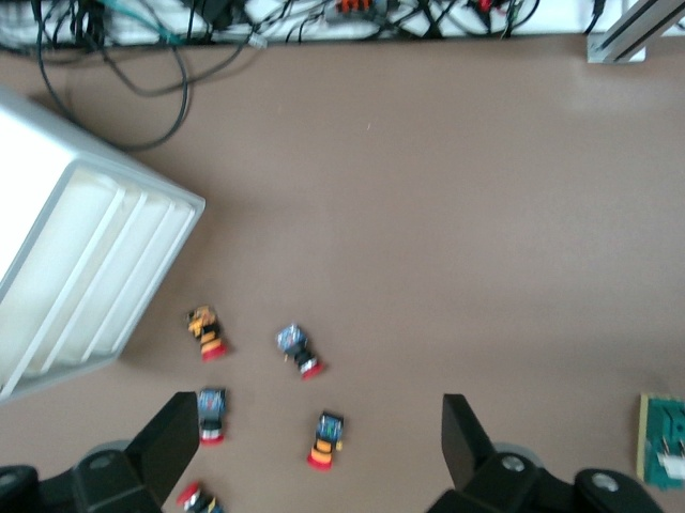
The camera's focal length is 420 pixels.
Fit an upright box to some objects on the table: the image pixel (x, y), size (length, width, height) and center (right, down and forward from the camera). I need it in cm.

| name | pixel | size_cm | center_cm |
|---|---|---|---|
| small toy figure | [291, 341] | [8.0, 4.1, 3.1] | [-6.2, 14.0, 60.8] |
| small toy figure | [203, 323] | [7.7, 3.5, 3.4] | [-19.9, 11.2, 61.5] |

